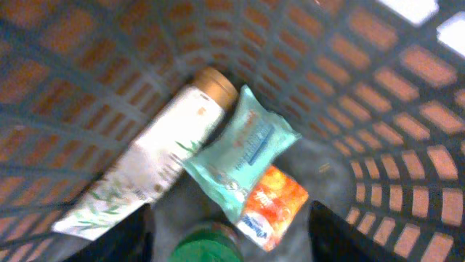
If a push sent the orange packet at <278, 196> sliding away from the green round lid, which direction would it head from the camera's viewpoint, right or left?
right

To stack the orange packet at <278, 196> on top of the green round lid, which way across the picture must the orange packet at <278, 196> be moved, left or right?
left

